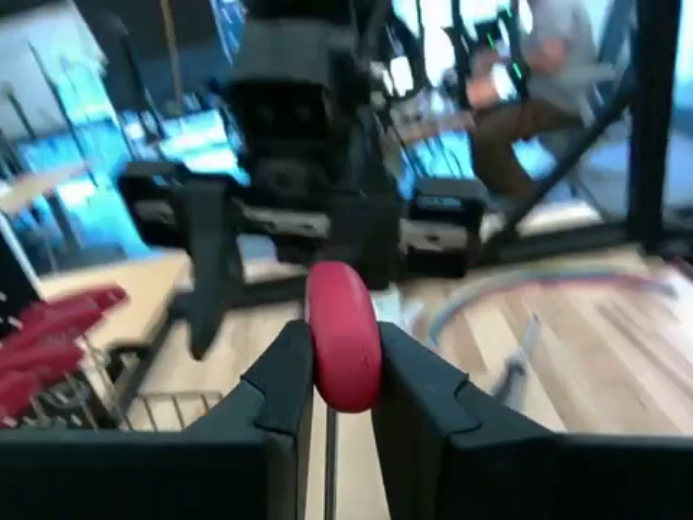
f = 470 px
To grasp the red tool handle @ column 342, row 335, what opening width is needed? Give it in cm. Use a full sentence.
Edge to edge, the red tool handle @ column 342, row 335 spans 1.3 cm.
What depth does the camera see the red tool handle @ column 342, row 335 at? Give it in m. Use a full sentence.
The red tool handle @ column 342, row 335 appears at a camera distance of 0.090 m.
